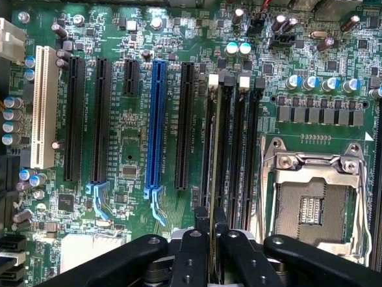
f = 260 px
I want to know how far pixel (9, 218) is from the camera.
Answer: 18.4 cm
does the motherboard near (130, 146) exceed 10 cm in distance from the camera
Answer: yes
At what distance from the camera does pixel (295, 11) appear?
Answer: 18.3 cm
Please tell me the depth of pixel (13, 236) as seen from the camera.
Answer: 19.2 cm
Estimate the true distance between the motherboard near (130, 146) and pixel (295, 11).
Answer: 15.5 cm
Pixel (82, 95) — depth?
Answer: 18.6 cm
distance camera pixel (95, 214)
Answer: 19.2 cm
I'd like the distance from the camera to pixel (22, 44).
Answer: 18.1 cm
